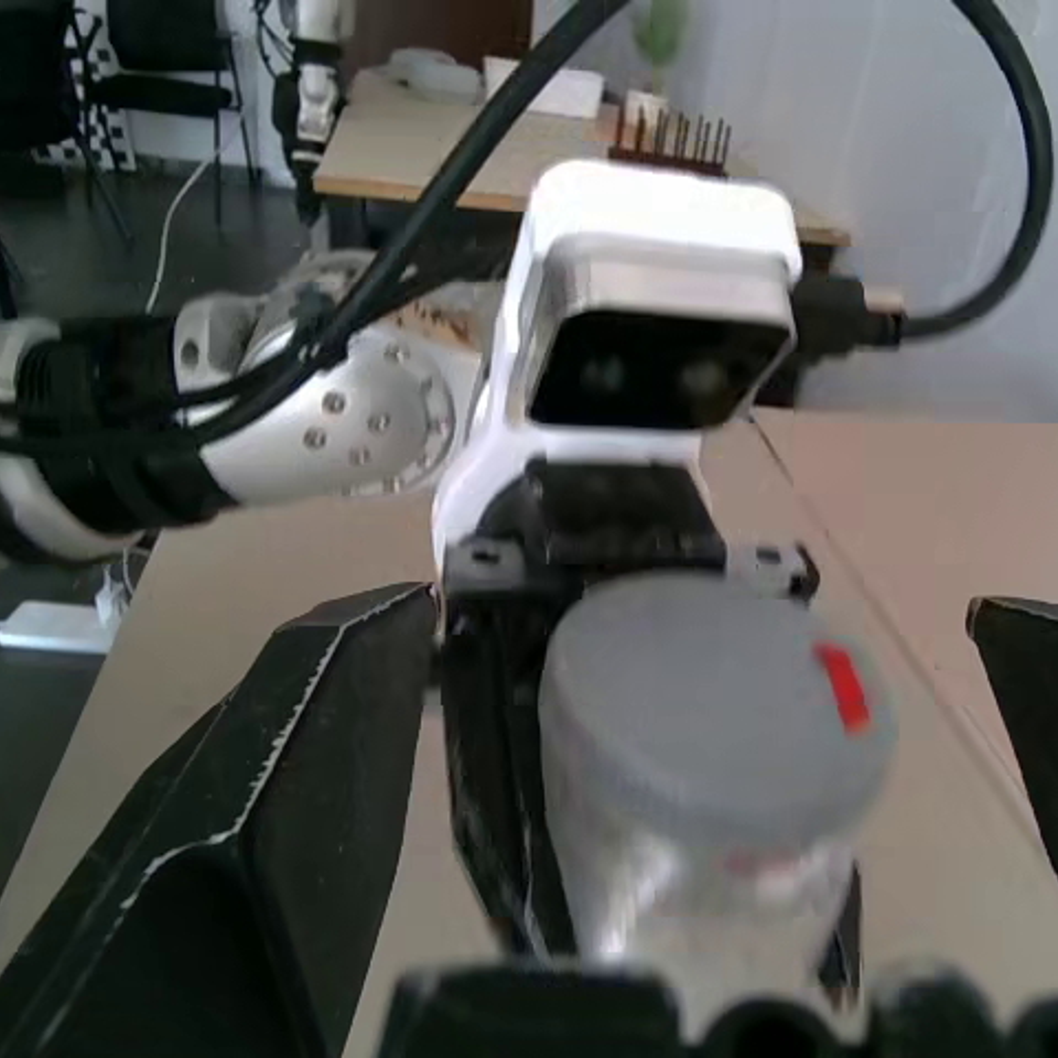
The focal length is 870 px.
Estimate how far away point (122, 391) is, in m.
0.22
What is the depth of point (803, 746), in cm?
10.5
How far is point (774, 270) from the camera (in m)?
0.14
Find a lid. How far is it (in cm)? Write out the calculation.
Position in the image: (704, 706)
Opposite edges: (546, 663), (885, 760)
Apparent size = sqrt((885 - 546)^2 + (760 - 663)^2) = 353 px
Physical size: about 4.4 cm
Distance = focal length * physical size / apparent size = 870 * 4.4 / 353 = 10.8 cm
